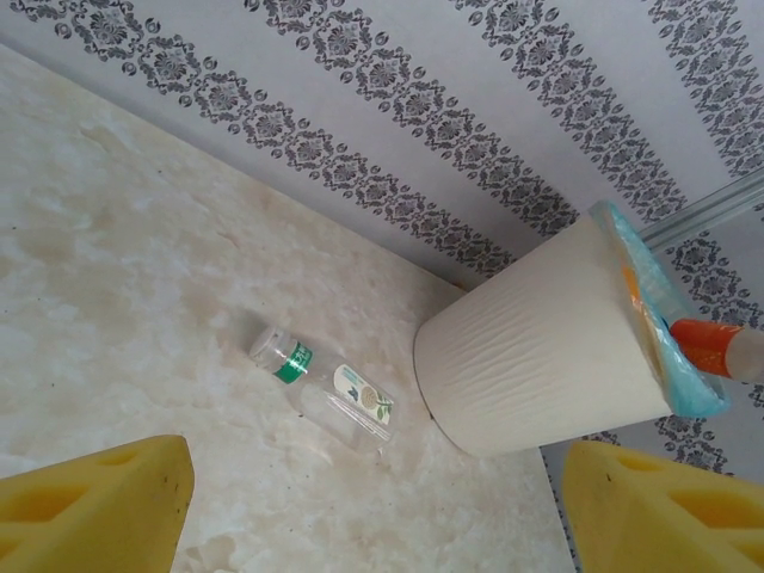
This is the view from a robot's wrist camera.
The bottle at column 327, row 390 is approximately 6.7 cm in width.
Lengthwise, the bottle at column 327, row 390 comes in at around 16.6 cm.
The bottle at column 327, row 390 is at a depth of 44.9 cm.
